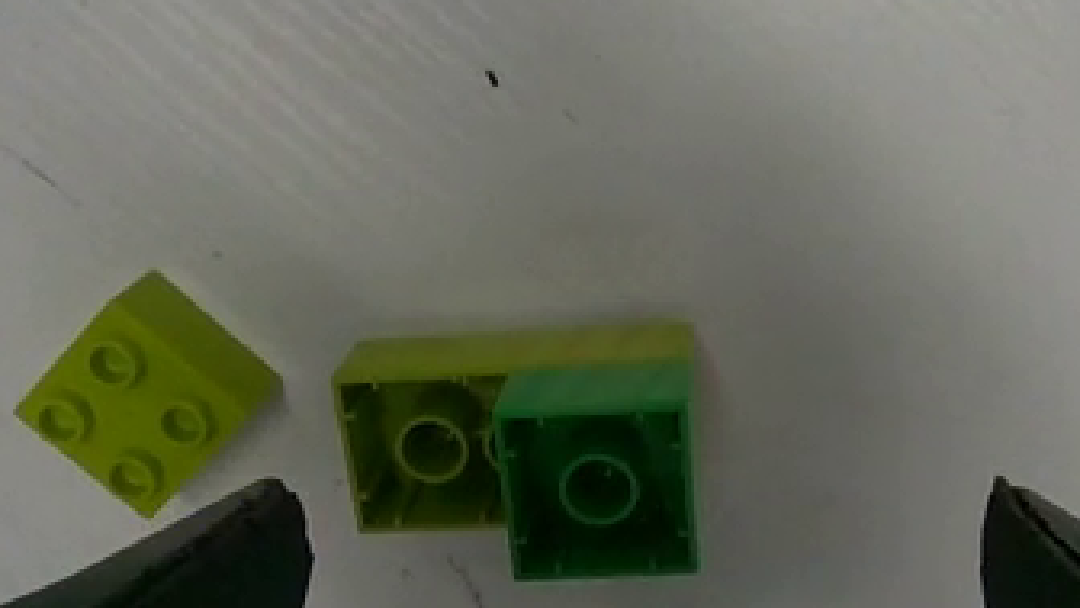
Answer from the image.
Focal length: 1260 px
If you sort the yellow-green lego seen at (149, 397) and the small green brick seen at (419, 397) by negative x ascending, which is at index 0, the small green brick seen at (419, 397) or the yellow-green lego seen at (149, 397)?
The small green brick.
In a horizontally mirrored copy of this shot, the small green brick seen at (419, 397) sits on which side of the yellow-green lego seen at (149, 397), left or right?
Left.
